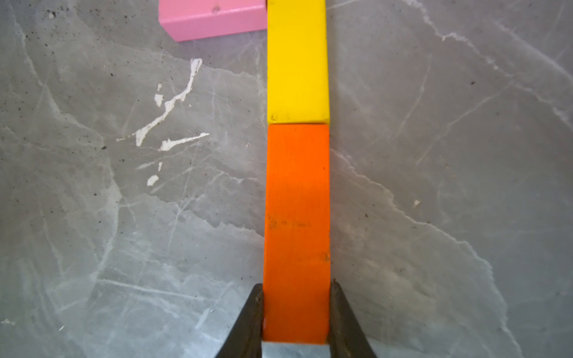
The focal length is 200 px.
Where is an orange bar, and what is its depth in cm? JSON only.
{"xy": [297, 218], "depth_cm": 8.7}
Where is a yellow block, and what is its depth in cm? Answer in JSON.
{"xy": [297, 83], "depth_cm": 9.5}
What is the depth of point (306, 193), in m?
0.088
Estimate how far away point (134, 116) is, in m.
0.122
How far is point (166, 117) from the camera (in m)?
0.120
